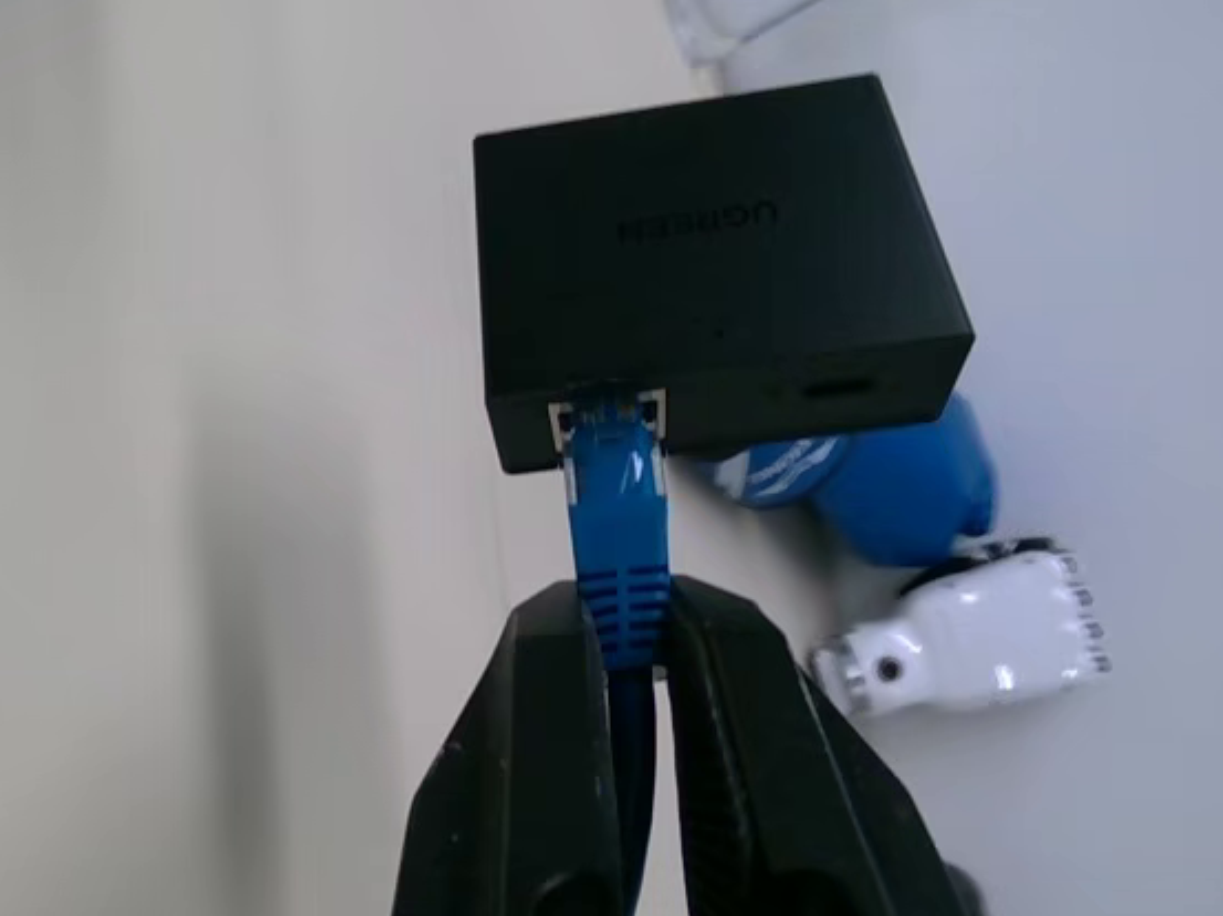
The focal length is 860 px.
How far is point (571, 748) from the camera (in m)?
0.07
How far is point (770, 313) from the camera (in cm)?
9.7
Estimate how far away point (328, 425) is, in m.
0.20
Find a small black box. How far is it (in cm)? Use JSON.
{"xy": [735, 253], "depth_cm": 10.0}
